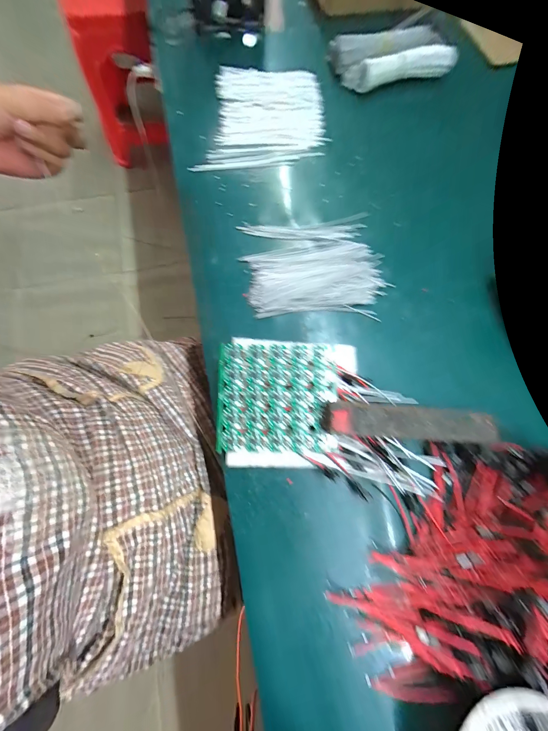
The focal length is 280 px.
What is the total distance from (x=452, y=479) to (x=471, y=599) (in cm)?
10.1

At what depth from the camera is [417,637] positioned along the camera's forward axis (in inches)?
9.89

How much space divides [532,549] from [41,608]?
36.9 cm

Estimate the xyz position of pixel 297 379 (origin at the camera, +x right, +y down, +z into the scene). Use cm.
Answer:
(2.4, 1.5, 28.7)

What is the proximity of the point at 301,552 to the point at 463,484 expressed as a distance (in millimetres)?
185

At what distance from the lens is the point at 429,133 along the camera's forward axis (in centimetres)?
47.8

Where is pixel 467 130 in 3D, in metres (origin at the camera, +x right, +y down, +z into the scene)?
(0.330, -0.402, 0.477)

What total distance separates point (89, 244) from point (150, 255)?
1.079 ft

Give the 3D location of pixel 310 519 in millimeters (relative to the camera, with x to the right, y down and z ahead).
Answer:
(36, 154, 279)

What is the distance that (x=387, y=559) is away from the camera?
0.895 feet

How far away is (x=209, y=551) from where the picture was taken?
331mm

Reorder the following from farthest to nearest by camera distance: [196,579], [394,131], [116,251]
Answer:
[116,251] → [394,131] → [196,579]

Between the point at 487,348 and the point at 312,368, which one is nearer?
the point at 312,368

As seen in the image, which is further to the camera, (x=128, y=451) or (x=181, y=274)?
(x=181, y=274)

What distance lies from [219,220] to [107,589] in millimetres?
429

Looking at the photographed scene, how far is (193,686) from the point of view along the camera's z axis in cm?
88.3

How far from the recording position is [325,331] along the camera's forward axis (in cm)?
33.6

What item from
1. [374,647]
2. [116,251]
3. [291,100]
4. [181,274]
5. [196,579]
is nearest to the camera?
[374,647]

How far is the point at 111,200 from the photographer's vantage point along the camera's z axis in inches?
47.25

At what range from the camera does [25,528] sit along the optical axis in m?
0.171

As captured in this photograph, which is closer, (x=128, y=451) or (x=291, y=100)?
(x=128, y=451)

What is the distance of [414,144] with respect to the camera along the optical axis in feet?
1.589

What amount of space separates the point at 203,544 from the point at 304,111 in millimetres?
608
